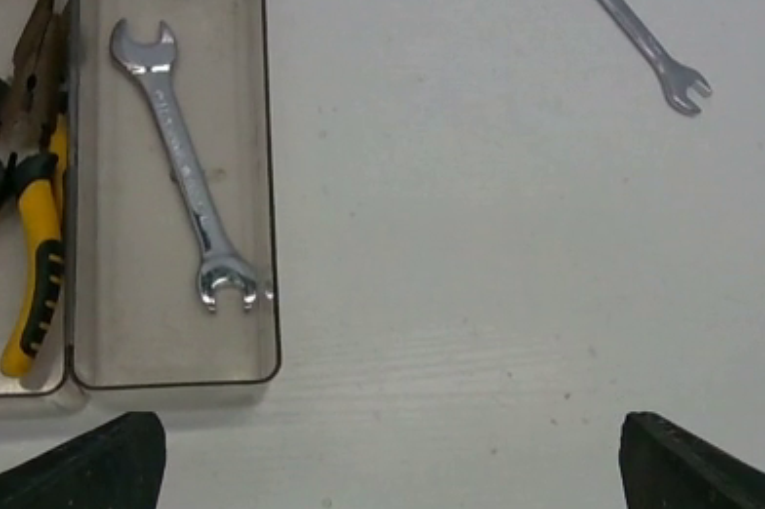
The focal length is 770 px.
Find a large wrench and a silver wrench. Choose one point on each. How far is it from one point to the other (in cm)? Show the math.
Large wrench: at (147, 61), depth ≈ 36.7 cm
Silver wrench: at (676, 78), depth ≈ 45.4 cm
Gap across the image ≈ 28.6 cm
Depth gap = 45.4 - 36.7 = 8.7 cm
Distance = √(gap across the image² + depth gap²) = √(28.6² + 8.7²) = 29.9 cm
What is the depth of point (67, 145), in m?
0.303
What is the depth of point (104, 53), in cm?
36.6
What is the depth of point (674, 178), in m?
0.439
